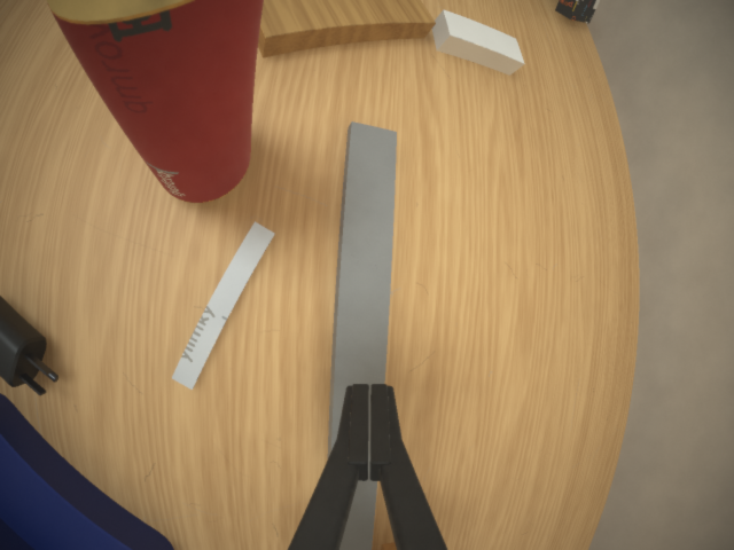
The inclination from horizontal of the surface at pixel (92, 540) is 0°.
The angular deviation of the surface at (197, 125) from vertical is 0°.
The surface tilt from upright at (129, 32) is 0°.
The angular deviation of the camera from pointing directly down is 20°.
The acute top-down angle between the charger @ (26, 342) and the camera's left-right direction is 29°.
